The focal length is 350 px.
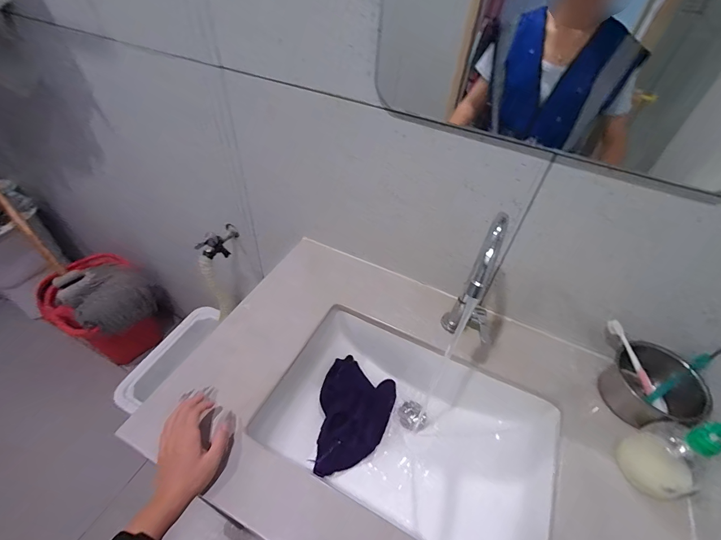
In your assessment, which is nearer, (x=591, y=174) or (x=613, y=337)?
(x=591, y=174)

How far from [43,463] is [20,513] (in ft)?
0.532

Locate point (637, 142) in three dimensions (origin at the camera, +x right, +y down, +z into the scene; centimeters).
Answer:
(128.9, -59.5, 160.7)

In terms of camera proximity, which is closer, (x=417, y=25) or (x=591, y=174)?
(x=591, y=174)

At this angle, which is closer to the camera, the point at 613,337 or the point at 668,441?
the point at 668,441

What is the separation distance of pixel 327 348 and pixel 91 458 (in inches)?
53.85

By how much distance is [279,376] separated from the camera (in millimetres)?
609

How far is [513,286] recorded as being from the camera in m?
0.668

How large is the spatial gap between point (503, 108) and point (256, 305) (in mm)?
955

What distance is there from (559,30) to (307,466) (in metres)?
1.209

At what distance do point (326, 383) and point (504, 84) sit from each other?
101.0 centimetres

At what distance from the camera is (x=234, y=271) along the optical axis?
3.694 feet

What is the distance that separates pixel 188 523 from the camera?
1.097m

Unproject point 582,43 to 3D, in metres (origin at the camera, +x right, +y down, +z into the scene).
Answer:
(0.589, -0.601, 0.918)

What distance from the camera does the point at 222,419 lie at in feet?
1.767

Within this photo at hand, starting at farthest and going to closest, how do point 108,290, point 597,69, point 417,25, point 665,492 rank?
1. point 417,25
2. point 108,290
3. point 597,69
4. point 665,492

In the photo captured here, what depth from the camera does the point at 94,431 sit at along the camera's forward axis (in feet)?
4.840

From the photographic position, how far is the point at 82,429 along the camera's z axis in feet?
4.799

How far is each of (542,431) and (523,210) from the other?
1.367 ft

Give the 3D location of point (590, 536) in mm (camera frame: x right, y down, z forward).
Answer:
(320, 370, 480)

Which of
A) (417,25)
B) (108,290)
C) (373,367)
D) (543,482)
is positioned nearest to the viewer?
(543,482)

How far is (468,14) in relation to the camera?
1.715 meters

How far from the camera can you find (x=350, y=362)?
2.547ft
